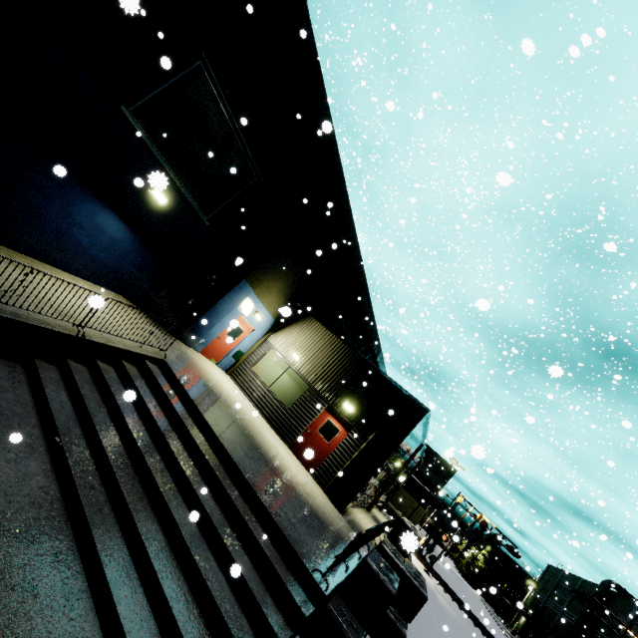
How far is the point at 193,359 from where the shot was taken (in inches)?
472

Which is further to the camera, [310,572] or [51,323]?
[51,323]

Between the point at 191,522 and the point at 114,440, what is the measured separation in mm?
2101

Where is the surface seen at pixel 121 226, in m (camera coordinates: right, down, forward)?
(-5.83, -2.72, 9.40)

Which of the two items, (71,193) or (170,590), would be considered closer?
(170,590)

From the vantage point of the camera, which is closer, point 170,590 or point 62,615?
point 62,615

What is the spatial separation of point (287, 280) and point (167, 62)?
11845 millimetres

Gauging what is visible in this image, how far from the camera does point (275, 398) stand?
14617 millimetres

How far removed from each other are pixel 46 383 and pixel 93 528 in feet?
10.3

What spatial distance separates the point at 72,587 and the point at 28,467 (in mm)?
1838

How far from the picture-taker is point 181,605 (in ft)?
13.9

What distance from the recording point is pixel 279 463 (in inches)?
396

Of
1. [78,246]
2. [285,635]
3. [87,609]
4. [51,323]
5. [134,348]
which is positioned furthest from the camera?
[78,246]

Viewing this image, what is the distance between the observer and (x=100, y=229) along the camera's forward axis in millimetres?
9078

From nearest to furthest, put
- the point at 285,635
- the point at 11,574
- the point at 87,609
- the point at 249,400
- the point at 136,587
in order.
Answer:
the point at 11,574, the point at 87,609, the point at 136,587, the point at 285,635, the point at 249,400

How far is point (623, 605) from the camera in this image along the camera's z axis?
41094mm

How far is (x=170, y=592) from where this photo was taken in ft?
14.0

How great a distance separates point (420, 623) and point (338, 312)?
620 inches

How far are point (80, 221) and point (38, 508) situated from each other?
732cm

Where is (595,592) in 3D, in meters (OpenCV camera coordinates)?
(38.64, 38.23, 44.56)

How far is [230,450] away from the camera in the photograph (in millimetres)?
7215

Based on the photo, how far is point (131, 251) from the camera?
9977mm

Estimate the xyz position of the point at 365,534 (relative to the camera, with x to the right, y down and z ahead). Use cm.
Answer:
(105, 488, 721)
